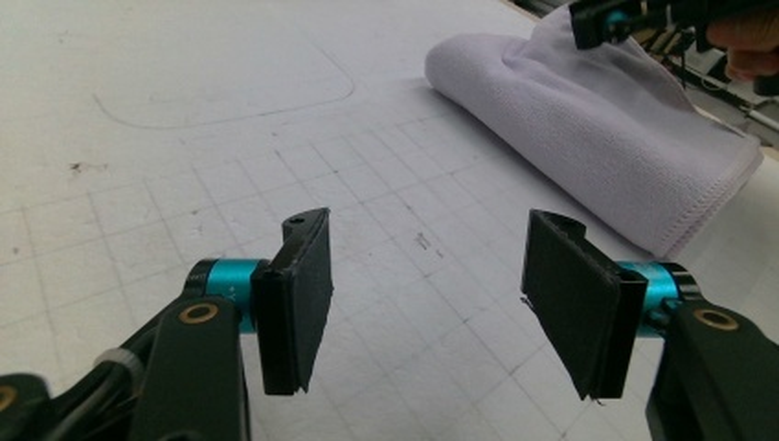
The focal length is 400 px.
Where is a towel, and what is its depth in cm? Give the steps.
Position in the image: (590, 111)
Edges: (496, 35), (717, 209)
Apparent size = √((717 - 496)² + (209 - 35)²) = 281 px
Physical size ≈ 17.1 cm
Distance = focal length × physical size / apparent size = 400 × 17.1 / 281 = 24.3 cm
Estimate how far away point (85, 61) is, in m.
0.213
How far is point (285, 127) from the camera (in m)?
0.216
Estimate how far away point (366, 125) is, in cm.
23.6
